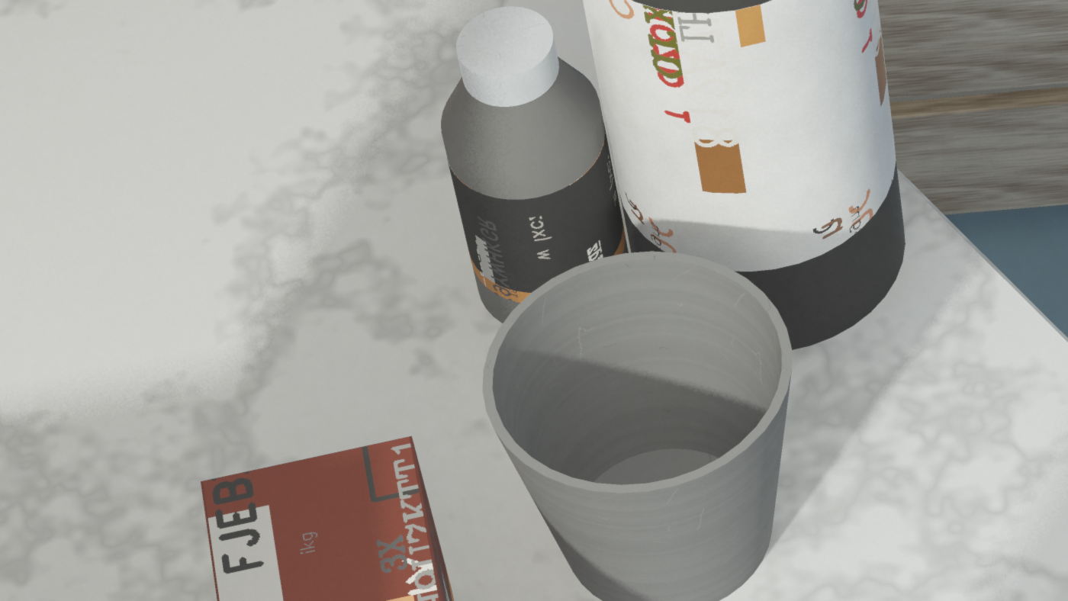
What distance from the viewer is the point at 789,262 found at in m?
1.35

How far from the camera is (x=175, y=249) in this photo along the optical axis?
57.07 inches

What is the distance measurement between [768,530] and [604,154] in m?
0.13

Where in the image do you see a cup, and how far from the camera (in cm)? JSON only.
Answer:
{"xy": [646, 412], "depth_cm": 135.0}

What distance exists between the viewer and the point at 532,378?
51.86 inches

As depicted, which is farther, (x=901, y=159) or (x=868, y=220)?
(x=901, y=159)

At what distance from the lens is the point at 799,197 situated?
1332mm

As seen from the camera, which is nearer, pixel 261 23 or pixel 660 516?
pixel 660 516

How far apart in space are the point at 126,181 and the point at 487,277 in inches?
5.87

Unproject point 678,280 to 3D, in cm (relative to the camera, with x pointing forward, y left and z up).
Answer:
(131.5, -4.3, 0.6)

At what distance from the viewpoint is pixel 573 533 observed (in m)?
1.29

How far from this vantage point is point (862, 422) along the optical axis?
136.1 cm

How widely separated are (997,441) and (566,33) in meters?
0.23

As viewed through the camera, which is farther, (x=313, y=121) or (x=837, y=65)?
(x=313, y=121)

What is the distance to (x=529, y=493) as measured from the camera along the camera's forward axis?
4.277ft

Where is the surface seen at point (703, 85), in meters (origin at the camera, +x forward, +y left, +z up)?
(1.292, -0.050, 0.063)

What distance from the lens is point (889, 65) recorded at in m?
2.26

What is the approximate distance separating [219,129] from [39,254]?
77mm
